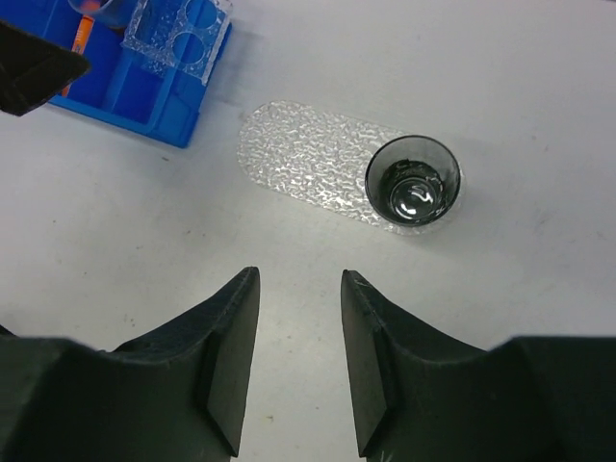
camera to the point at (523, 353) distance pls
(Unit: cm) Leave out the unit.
3.3
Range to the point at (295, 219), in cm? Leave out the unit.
47.9
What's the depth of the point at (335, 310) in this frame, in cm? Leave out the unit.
45.6
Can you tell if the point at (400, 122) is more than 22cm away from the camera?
yes
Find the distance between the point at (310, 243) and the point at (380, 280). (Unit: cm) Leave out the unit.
9.7
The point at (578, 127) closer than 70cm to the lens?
yes
